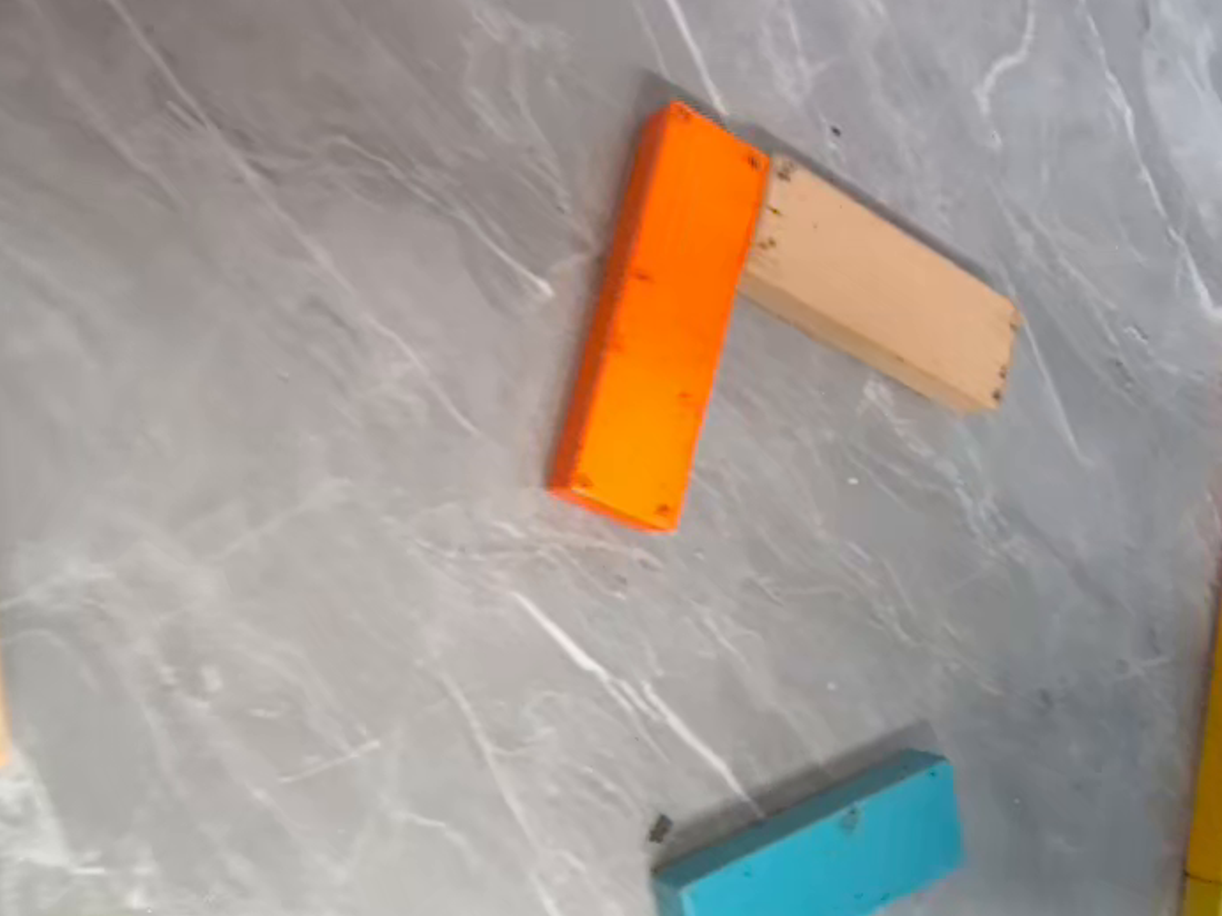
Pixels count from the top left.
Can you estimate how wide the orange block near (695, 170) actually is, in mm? Looks like 31 mm.
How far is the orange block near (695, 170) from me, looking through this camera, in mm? The orange block near (695, 170) sits about 276 mm away.
